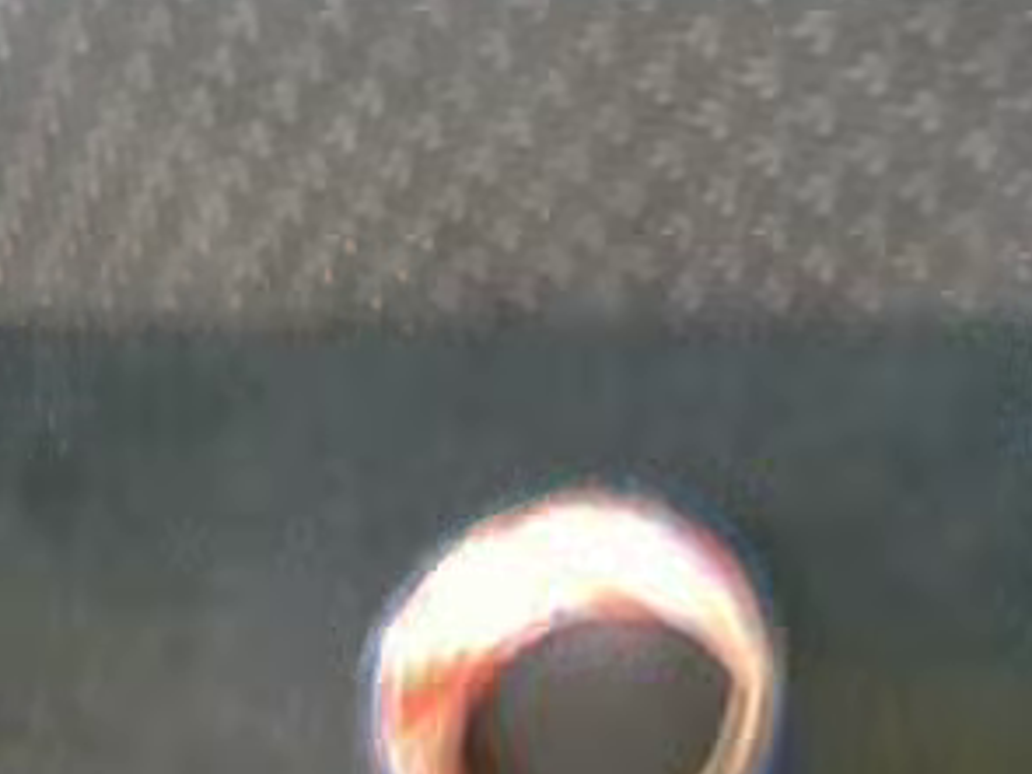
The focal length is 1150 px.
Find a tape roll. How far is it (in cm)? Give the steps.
Pixel: (592, 555)
Opposite edges: (369, 709), (778, 709)
Size in pixels = 778 - 369 = 409 px
Actual size ≈ 9.1 cm
Distance = focal length · actual size / size in pixels = 1150 · 9.1 / 409 = 25.6 cm
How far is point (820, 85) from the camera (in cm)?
27.3
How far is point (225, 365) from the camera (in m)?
0.387
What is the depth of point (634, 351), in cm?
35.0
